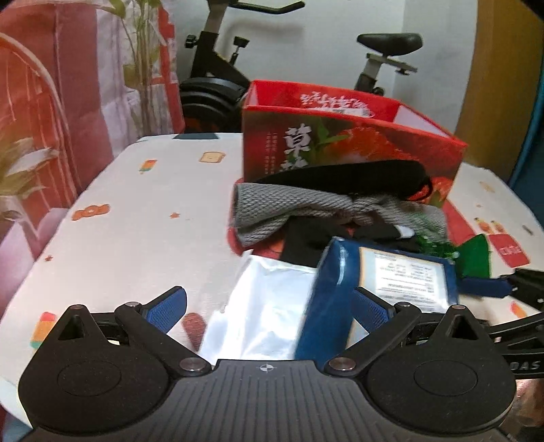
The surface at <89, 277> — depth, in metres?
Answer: 0.215
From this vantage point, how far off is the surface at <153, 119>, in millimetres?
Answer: 548
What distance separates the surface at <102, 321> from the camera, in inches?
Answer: 3.1
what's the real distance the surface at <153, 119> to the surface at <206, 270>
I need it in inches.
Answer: 19.6
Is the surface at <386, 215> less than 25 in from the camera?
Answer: Yes
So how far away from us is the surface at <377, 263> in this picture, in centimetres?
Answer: 18.0
